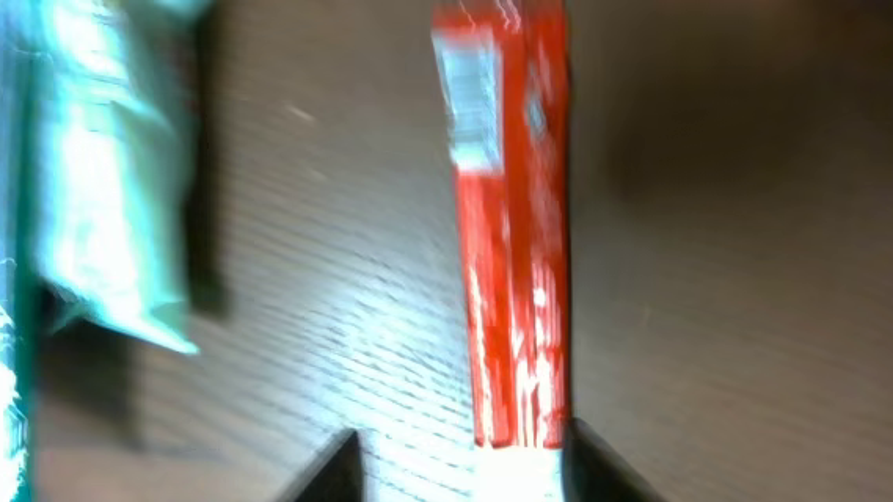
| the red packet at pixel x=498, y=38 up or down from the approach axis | up |
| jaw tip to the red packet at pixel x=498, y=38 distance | 10.3 cm |
